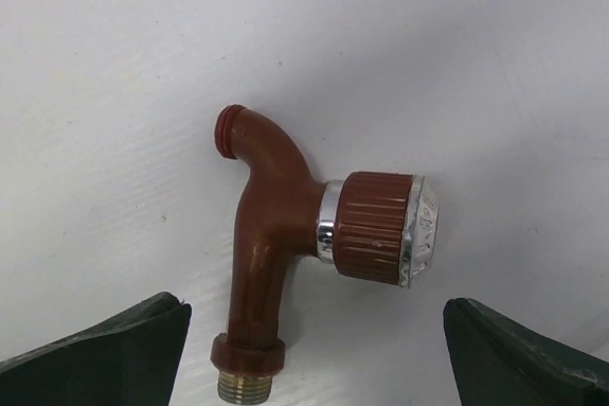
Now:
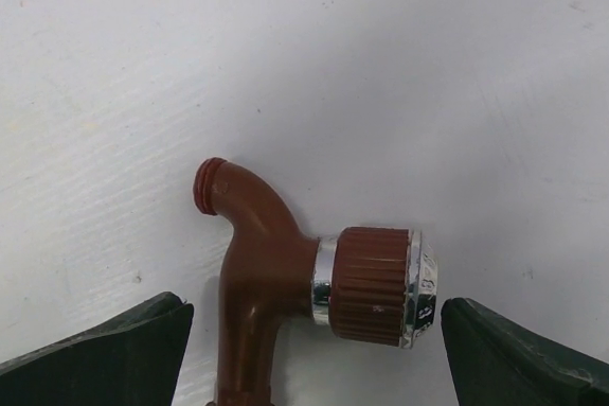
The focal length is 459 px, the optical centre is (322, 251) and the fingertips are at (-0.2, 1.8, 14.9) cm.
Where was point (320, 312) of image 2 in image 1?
[325, 248]
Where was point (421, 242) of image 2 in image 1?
[422, 184]
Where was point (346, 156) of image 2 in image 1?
[361, 108]
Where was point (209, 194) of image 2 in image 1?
[229, 138]
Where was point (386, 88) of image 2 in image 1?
[403, 44]
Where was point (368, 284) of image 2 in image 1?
[370, 224]
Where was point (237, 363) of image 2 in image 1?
[249, 294]
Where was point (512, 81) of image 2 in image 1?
[527, 39]
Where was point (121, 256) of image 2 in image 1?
[148, 197]
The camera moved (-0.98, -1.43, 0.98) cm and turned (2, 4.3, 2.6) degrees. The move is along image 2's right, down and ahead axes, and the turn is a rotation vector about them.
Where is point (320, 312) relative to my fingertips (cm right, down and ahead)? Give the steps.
In image 1: (325, 248)
Lens distortion: small
Without the rotation = (325, 248) rotated by (-2, -4.3, -2.6) degrees = (291, 265)
Shift in y = 265 − 312 = -47 px
Pixels from centre = 265 − 251 = 14 px
Depth = (focal length × move down − pixels from centre × move ahead) ÷ shift = (459 × (-1.43) − 14 × 0.98) ÷ (-47) = (-656.37 − 13.72) ÷ (-47) = -670.09 ÷ (-47) = 14.3 cm
Right of the camera = (x − centre x) × depth ÷ focal length = (320 − 322) × 14.3 ÷ 459 = -0.1 cm
Down from the camera = (y − centre y) × depth ÷ focal length = (312 − 251) × 14.3 ÷ 459 = 1.9 cm
From the fingertips = (right, down, depth) − fingertips = (-0.1, 1.9, 14.3) − (-0.2, 1.8, 14.9) = (0.1, 0.1, -0.6) cm
Between the fingers? yes
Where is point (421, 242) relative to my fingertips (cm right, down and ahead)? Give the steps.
In image 1: (422, 184)
Lens distortion: small
Without the rotation = (422, 184) rotated by (-2, -4.3, -2.6) degrees = (383, 197)
Shift in y = 197 − 242 = -45 px
Pixels from centre = 197 − 251 = -54 px
Depth = (focal length × move down − pixels from centre × move ahead) ÷ shift = (459 × (-1.43) − (-54) × 0.98) ÷ (-45) = (-656.37 − (-52.92)) ÷ (-45) = -603.45 ÷ (-45) = 13.4 cm
Right of the camera = (x − centre x) × depth ÷ focal length = (421 − 322) × 13.4 ÷ 459 = 2.9 cm
Down from the camera = (y − centre y) × depth ÷ focal length = (242 − 251) × 13.4 ÷ 459 = -0.3 cm
From the fingertips = (right, down, depth) − fingertips = (2.9, -0.3, 13.4) − (-0.2, 1.8, 14.9) = (3.1, -2.1, -1.5) cm
Between the fingers? no
